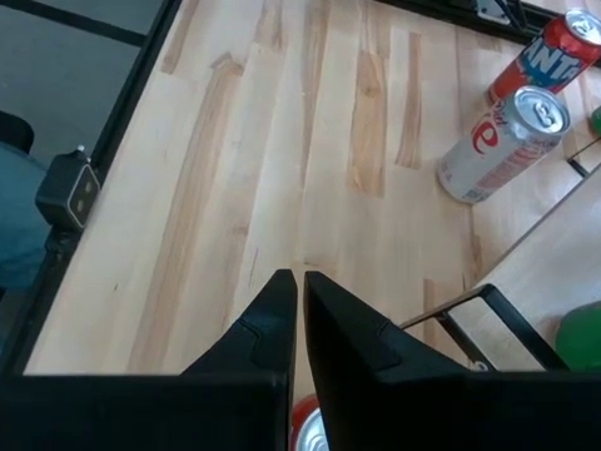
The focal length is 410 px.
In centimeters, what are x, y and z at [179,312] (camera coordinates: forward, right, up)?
(33.3, -10.1, -7.2)

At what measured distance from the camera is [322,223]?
406 millimetres

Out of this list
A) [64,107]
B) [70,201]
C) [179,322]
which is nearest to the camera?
[70,201]

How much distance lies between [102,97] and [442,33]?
1.19 metres

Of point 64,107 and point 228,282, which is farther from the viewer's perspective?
point 64,107

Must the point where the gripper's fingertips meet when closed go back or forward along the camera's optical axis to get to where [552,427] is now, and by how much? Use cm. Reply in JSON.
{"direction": "back", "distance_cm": 7.1}

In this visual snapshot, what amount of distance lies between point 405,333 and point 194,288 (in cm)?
29.6

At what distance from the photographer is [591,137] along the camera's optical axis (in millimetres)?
570

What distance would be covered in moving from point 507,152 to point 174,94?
33.4 centimetres

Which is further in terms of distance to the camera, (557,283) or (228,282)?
(228,282)

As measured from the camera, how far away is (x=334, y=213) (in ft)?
1.36

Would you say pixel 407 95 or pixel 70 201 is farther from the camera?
pixel 407 95

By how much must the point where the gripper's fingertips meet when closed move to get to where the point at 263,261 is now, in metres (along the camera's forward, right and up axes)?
(0.263, -0.037, -0.015)

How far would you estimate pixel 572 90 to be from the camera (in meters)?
0.61

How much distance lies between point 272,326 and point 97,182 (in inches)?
12.67

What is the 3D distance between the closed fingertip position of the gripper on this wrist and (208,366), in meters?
0.05

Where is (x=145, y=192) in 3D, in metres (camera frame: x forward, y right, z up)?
(0.370, -0.145, 0.031)

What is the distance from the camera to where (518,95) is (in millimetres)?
370

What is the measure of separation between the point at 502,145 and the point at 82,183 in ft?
1.20

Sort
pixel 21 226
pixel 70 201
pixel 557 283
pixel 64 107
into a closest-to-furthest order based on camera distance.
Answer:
pixel 557 283 < pixel 70 201 < pixel 21 226 < pixel 64 107

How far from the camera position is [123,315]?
32.0 centimetres

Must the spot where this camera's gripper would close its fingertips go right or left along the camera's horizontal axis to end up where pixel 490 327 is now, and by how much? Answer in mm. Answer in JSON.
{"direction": "right", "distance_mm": 103}

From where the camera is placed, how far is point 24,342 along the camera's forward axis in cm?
29.2

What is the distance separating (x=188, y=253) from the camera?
0.36m

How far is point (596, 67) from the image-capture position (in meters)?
0.64

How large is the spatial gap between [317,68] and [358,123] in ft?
0.30

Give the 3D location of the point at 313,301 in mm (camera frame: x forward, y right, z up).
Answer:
(92, 3, -17)
